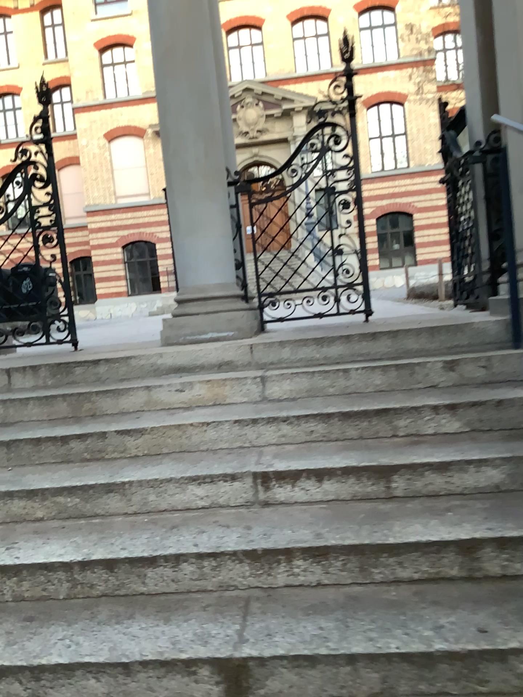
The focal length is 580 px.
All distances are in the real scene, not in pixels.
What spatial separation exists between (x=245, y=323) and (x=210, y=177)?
945 millimetres

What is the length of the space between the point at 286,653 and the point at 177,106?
10.3 feet

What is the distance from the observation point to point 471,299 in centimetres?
410

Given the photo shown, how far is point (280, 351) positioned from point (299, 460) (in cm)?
101

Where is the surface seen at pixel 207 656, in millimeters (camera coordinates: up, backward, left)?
(-829, -1520, 140)

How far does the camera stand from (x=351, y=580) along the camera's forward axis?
70.2 inches

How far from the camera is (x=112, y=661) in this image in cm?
154

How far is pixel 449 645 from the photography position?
4.86 ft

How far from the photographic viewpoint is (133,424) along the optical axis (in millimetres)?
2600

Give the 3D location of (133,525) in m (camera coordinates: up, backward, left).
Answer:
(-0.66, -2.06, 0.45)

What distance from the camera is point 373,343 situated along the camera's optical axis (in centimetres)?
302

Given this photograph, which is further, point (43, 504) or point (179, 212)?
point (179, 212)

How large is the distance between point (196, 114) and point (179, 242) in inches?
31.0

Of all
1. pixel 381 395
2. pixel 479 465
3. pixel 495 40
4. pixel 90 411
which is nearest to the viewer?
pixel 479 465

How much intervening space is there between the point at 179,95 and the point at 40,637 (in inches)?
120

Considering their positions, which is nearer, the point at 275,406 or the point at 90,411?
the point at 275,406

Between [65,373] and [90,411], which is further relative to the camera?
[65,373]

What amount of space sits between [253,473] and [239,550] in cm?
39

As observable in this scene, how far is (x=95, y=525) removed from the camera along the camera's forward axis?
2.09 m

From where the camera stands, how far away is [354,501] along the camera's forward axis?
2.06 metres

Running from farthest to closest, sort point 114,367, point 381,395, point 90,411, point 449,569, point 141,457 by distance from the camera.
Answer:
point 114,367
point 90,411
point 381,395
point 141,457
point 449,569

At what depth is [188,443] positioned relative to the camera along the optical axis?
244cm

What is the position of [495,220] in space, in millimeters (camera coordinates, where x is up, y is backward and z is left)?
(827, -3971, -1617)
